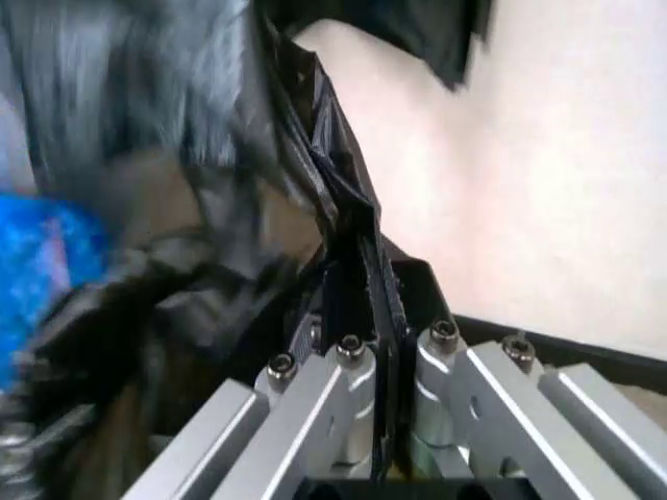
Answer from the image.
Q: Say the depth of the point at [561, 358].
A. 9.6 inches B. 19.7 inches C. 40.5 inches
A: B
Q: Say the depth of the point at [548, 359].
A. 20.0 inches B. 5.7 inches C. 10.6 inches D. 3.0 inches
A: A
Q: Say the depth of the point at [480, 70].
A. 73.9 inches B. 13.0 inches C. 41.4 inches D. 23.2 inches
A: B
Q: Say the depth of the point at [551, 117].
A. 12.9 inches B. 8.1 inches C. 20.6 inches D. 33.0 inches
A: A
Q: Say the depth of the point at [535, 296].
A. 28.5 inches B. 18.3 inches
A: B
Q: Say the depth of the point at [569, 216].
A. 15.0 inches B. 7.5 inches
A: A
